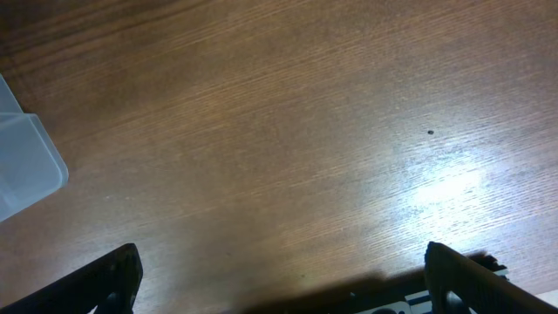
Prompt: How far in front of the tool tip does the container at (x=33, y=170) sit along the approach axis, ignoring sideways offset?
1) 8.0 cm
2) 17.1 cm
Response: 2)

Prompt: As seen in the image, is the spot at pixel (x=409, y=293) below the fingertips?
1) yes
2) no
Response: 1)

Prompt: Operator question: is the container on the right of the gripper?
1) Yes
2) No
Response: 2)

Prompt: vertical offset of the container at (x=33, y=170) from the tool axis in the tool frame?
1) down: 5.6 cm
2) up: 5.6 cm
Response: 1)

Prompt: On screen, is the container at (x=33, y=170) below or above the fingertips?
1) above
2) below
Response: 1)

